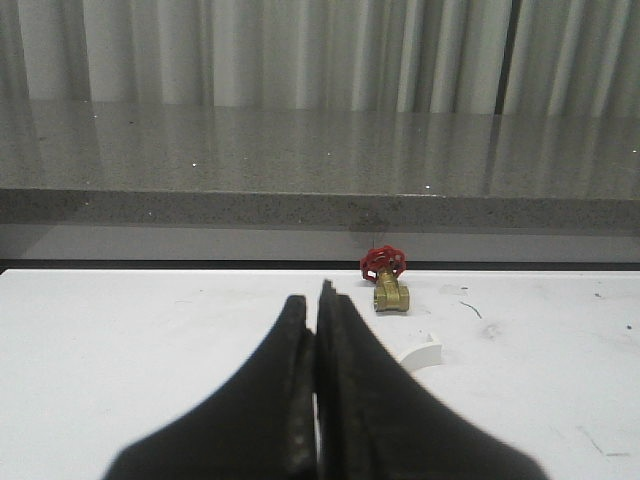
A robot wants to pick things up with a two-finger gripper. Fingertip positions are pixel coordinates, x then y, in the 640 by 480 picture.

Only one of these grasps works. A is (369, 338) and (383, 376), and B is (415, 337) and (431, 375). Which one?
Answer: B

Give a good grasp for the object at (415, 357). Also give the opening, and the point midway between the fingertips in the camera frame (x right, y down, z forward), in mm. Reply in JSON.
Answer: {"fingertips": [[400, 345], [443, 373]], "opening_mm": 48, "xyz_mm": [86, 122, 425]}

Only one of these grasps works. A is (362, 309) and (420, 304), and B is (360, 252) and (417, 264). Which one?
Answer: A

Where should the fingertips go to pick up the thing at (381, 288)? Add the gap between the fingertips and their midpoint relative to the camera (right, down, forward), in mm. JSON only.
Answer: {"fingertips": [[348, 269], [410, 281]], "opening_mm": 69, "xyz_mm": [63, 62, 533]}

